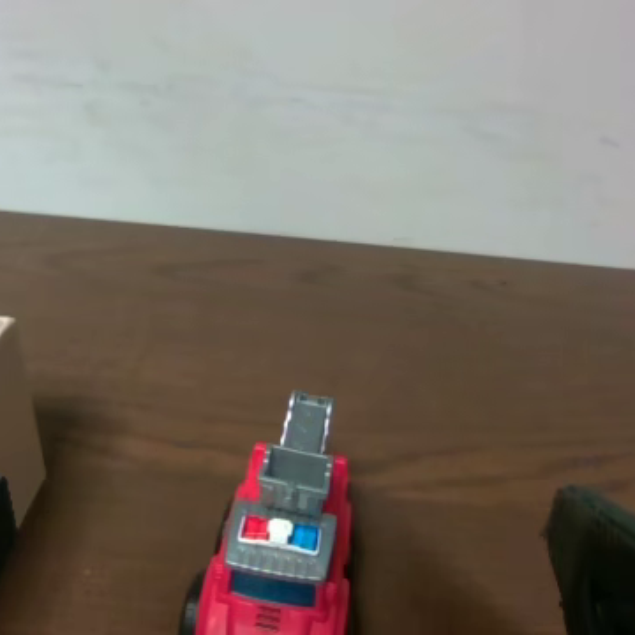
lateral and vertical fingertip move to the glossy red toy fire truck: left by 0 centimetres, down by 11 centimetres
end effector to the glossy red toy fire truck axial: 8 centimetres
